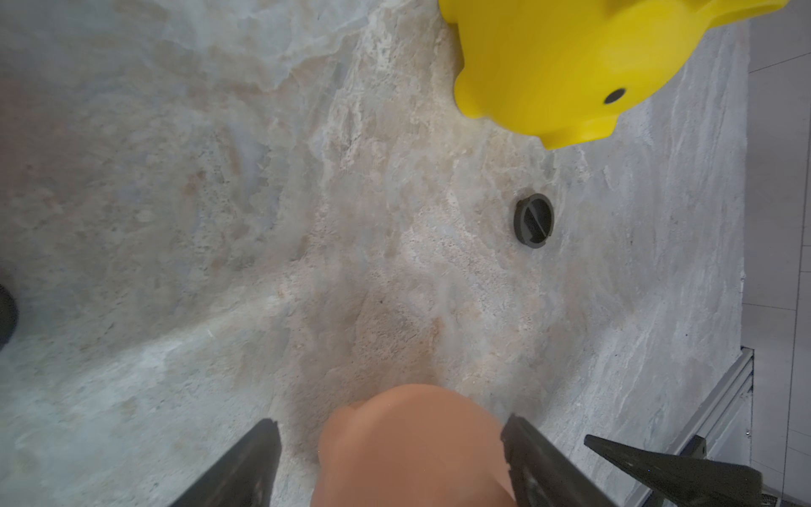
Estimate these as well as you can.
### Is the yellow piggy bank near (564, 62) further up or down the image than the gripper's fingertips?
up

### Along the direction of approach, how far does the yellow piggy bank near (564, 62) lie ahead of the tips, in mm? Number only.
77

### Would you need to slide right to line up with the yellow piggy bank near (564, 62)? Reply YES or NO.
YES

